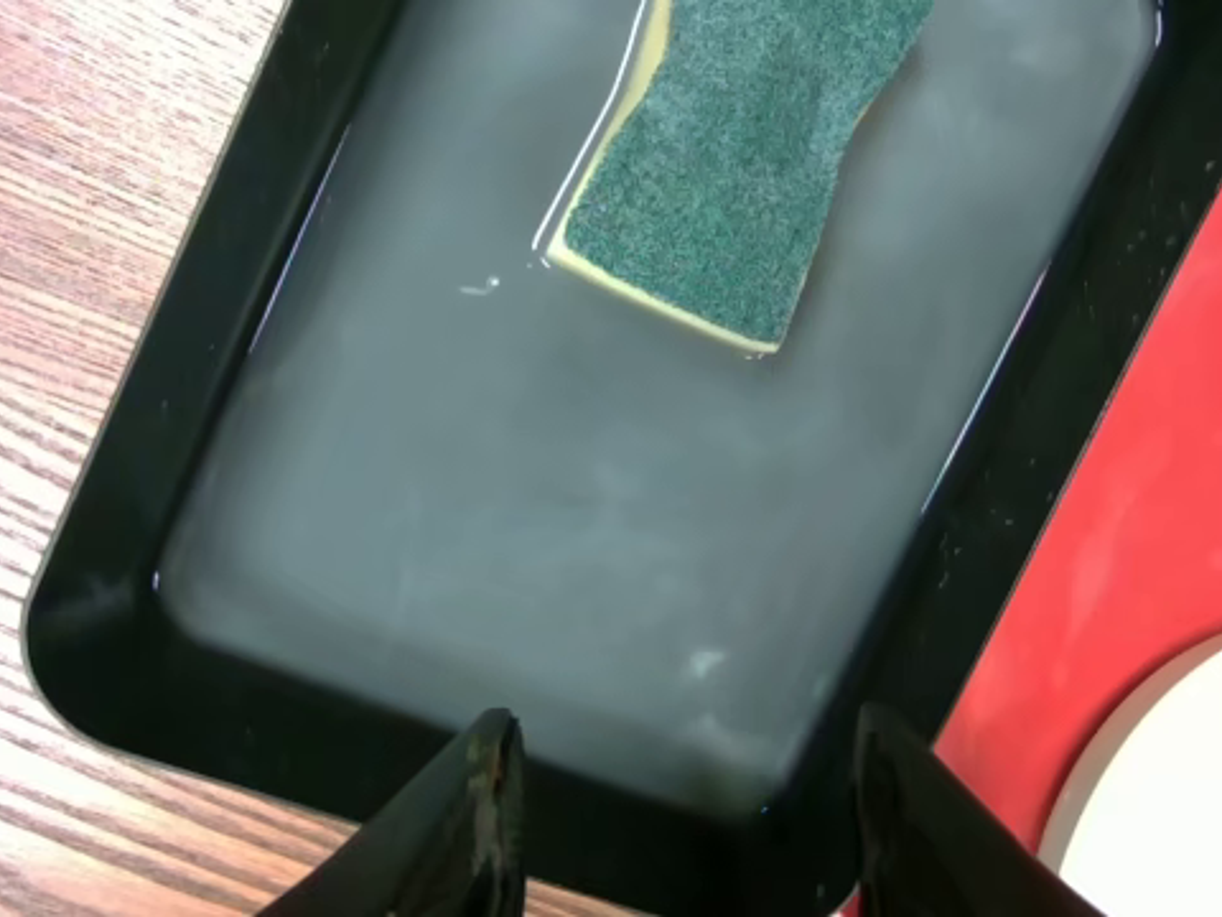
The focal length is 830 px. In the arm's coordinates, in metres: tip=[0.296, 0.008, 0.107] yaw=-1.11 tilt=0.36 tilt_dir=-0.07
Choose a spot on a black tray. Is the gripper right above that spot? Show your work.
Black tray: pixel (512, 561)
Going straight down, the gripper lands at: (599, 527)
Offset right in the picture ≈ -0.022 m
Offset up in the picture ≈ -0.008 m
Picture right, in the arm's axes = (cos(yaw), sin(yaw)) = (cos(-1.11), sin(-1.11)) = (0.445, -0.896)
Picture up, in the arm's axes = (-sin(yaw), cos(yaw)) = (0.896, 0.445)
Move = offset right × picture right + offset up × picture up = -0.022 × (0.445, -0.896) + (-0.008) × (0.896, 0.445) = (-0.017, 0.016) m
Target = tip + move = (0.296, 0.008) + (-0.017, 0.016) = (0.279, 0.024) m
Distance to move = √((-0.017)² + 0.016²) = 0.023 m
Lined up (within 0.02 m)? 0.023 ≥ 0.02, so no
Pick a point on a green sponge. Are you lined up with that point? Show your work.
Green sponge: pixel (742, 166)
Going straight down, the gripper lands at: (599, 527)
Offset right in the picture ≈ 0.028 m
Offset up in the picture ≈ 0.084 m
Picture right, in the arm's axes = (cos(yaw), sin(yaw)) = (cos(-1.11), sin(-1.11)) = (0.445, -0.896)
Picture up, in the arm's axes = (-sin(yaw), cos(yaw)) = (0.896, 0.445)
Move = offset right × picture right + offset up × picture up = 0.028 × (0.445, -0.896) + 0.084 × (0.896, 0.445) = (0.088, 0.012) m
Target = tip + move = (0.296, 0.008) + (0.088, 0.012) = (0.384, 0.020) m
Distance to move = √(0.088² + 0.012²) = 0.089 m
Lined up (within 0.02 m)? 0.089 ≥ 0.02, so no
